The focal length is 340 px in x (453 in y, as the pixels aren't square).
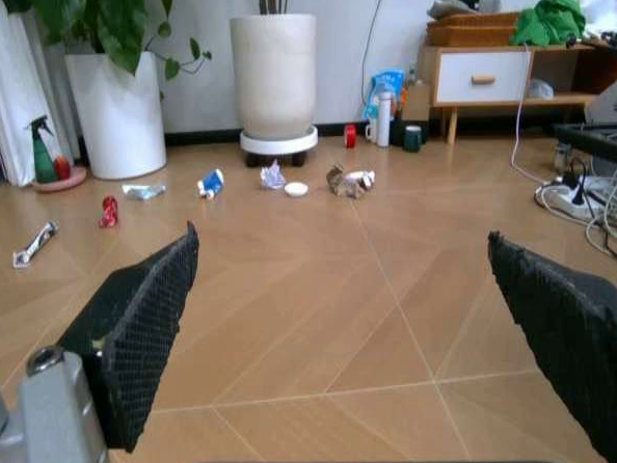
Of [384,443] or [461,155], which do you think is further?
[461,155]

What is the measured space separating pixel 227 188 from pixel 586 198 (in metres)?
1.365

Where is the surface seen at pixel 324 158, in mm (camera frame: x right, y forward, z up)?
(83, 1735, 286)

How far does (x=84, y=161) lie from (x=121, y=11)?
75.2 cm

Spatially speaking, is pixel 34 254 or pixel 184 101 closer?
pixel 34 254

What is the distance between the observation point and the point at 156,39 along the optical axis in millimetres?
1868

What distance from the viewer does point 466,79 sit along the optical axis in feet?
5.767

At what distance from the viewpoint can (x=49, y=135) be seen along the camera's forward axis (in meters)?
1.480

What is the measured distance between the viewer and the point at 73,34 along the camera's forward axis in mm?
1405

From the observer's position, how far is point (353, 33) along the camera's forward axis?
1941 millimetres

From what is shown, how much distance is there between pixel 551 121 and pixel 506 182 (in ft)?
3.680

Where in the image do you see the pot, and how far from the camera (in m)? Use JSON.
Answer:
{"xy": [274, 75], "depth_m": 1.469}

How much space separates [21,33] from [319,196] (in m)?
1.352

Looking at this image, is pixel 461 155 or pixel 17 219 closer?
pixel 17 219

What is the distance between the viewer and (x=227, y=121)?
2042 mm

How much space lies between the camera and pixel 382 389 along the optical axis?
598 mm

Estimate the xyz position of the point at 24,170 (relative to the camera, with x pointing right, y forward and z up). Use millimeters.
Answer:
(-1281, 1470, 205)

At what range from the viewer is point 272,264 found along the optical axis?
0.938 m
